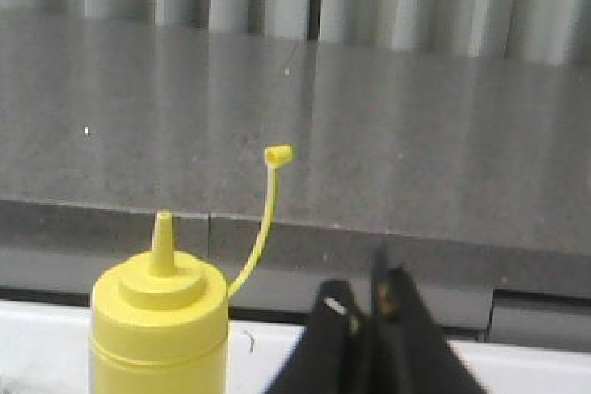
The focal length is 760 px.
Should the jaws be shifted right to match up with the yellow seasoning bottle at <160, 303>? no
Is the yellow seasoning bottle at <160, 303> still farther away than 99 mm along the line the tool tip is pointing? yes
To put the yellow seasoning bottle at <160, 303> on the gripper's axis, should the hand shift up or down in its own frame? down
